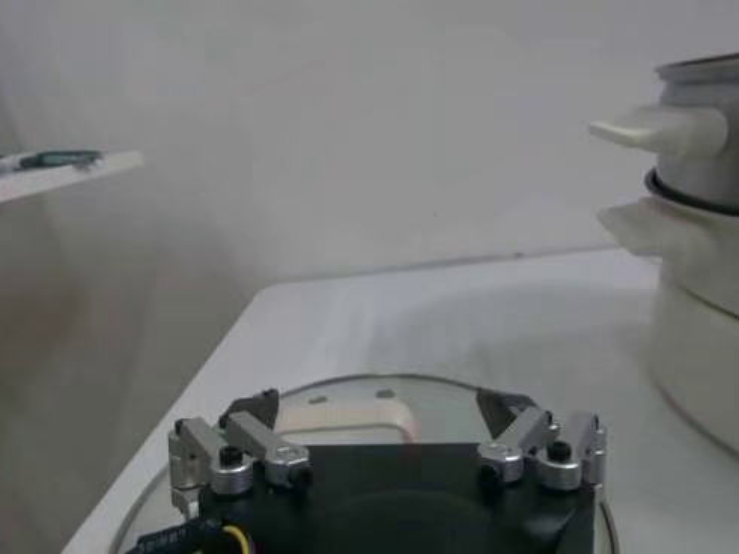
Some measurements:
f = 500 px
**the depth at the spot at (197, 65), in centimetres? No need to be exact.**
About 63 cm from the camera.

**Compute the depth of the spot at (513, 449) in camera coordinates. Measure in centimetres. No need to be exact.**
The spot at (513, 449) sits about 16 cm away.

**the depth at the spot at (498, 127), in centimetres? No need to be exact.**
That's 63 cm.

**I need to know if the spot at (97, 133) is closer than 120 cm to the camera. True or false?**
True.

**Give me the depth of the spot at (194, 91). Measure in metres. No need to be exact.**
The spot at (194, 91) sits about 0.64 m away.

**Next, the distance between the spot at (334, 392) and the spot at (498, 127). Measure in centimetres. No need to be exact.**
I get 40 cm.

